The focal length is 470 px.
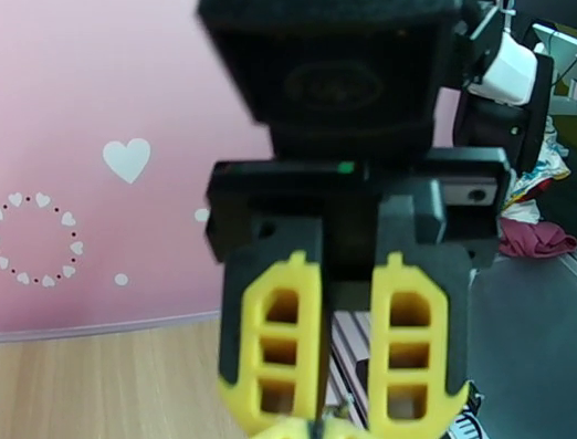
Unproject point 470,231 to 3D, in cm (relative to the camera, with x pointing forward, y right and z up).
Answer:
(14.3, 5.9, -0.4)

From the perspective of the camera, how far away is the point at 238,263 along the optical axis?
0.414 ft

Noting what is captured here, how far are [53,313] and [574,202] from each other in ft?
9.73

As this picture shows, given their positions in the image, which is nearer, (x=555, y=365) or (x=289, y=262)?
(x=289, y=262)

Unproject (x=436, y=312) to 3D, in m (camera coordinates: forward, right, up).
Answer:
(0.110, 0.037, -0.023)

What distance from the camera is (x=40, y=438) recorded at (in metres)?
0.48

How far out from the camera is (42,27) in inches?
19.90

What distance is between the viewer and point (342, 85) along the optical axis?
3.11 inches

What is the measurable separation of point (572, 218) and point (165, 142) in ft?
8.60

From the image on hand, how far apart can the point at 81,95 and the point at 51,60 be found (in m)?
0.07

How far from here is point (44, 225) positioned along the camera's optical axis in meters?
0.64

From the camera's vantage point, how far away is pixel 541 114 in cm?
38.1

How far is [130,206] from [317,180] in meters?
0.58

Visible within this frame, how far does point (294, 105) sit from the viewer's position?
3.42 inches

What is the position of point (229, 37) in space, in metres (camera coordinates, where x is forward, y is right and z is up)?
(0.067, -0.009, 0.028)

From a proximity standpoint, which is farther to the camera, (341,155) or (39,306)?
(39,306)

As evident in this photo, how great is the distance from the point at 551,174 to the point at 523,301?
10.48 inches

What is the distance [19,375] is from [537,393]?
0.74 metres

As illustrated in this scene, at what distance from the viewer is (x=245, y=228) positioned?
5.59 inches

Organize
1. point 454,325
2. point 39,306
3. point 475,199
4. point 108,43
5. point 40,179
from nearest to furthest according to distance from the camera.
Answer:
point 454,325
point 475,199
point 108,43
point 40,179
point 39,306

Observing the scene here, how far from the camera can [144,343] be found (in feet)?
2.12

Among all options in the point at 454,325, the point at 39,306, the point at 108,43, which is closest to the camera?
the point at 454,325

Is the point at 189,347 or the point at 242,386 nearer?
the point at 242,386
